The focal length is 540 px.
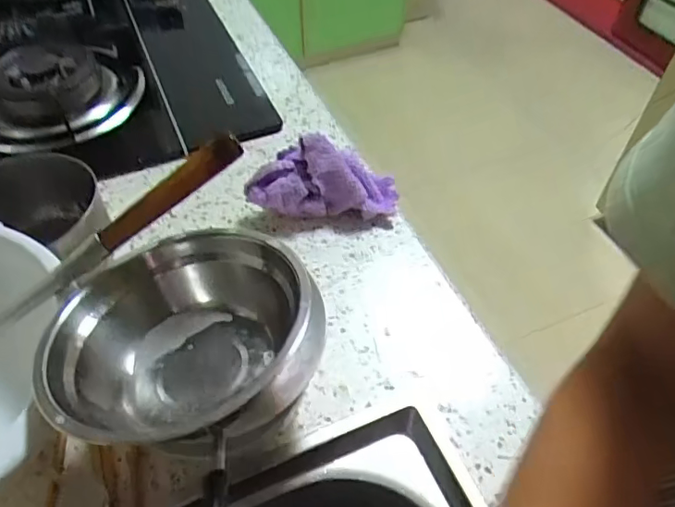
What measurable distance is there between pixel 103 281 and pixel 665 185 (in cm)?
34.8

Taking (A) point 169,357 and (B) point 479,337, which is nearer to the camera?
(A) point 169,357

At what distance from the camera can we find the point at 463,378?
47.8 centimetres

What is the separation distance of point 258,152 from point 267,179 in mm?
117

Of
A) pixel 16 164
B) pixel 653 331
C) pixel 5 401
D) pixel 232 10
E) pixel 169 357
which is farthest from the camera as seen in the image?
pixel 232 10

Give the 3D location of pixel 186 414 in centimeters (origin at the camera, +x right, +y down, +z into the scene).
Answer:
(-9.9, 10.5, 35.5)

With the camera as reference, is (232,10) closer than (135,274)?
No

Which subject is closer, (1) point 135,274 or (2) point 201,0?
(1) point 135,274

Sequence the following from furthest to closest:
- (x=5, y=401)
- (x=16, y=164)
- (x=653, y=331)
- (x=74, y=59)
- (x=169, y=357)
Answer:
(x=74, y=59) > (x=16, y=164) > (x=5, y=401) > (x=169, y=357) > (x=653, y=331)

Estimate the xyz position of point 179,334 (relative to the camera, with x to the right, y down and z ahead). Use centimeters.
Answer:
(-11.9, 6.1, 40.8)

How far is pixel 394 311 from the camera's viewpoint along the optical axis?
519 millimetres

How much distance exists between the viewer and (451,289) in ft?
1.78

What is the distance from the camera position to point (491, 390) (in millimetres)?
469

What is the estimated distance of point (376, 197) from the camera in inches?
23.09

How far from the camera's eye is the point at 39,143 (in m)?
0.66

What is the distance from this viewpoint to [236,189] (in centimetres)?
62.3

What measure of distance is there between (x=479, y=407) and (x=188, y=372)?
9.57 inches

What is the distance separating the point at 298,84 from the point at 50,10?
451 mm

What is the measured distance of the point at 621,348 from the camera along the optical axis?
0.980ft

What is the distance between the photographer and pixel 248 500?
16.79 inches

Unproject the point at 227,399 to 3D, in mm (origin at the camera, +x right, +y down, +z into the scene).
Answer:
(-73, 96, 357)

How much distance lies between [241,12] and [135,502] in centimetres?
69.1

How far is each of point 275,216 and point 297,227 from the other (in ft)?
0.09
